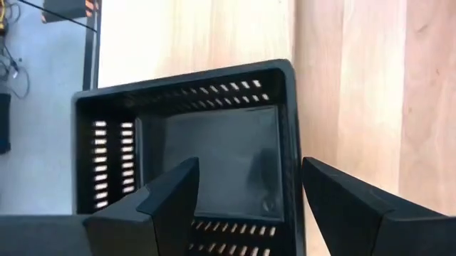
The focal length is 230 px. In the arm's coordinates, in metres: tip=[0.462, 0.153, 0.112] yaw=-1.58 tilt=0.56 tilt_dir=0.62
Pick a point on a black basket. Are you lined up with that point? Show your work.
Black basket: pixel (216, 114)
Spot straight below the gripper: (279, 163)
Error right in the picture ≈ -0.054 m
Error up in the picture ≈ 0.043 m
Picture right, in the arm's axes = (cos(yaw), sin(yaw)) = (cos(-1.58), sin(-1.58)) = (-0.009, -1.000)
Picture up, in the arm's axes = (-sin(yaw), cos(yaw)) = (1.000, -0.009)
Move = error right × picture right + error up × picture up = -0.054 × (-0.009, -1.000) + 0.043 × (1.000, -0.009) = (0.043, 0.054) m
Goal = tip + move = (0.462, 0.153) + (0.043, 0.054) = (0.505, 0.207) m
Distance to move = √(0.043² + 0.054²) = 0.069 m
Lined up (within 0.02 m)? 0.069 ≥ 0.02, so no
